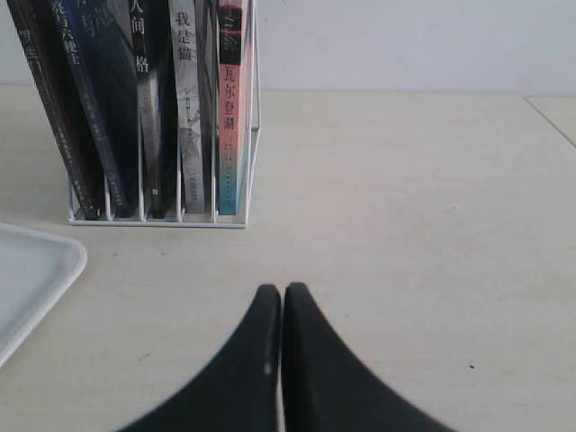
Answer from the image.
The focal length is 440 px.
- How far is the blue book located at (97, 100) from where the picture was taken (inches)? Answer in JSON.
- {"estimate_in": 13.9}
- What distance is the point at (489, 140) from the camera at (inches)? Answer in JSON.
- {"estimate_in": 21.9}
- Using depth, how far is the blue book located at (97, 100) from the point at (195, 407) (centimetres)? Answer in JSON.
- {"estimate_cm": 33.7}
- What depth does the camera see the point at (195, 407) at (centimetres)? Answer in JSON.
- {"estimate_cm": 6.4}
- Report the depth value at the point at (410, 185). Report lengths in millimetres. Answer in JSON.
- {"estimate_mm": 472}
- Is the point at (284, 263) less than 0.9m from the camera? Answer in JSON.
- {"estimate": true}
